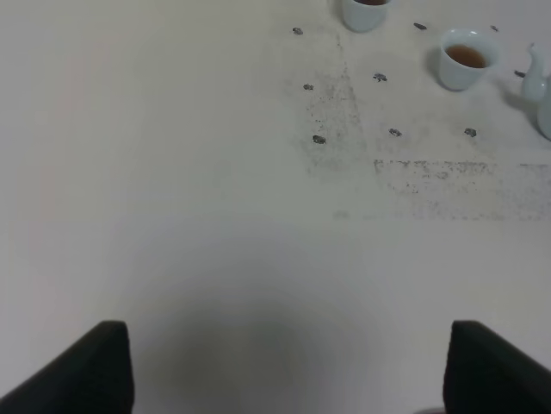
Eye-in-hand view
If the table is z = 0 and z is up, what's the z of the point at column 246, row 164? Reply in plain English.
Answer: Its height is 0.0 centimetres.
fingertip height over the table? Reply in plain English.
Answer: The tips are 21.9 centimetres up.
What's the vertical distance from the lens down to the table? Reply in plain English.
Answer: It's 33.8 centimetres up.
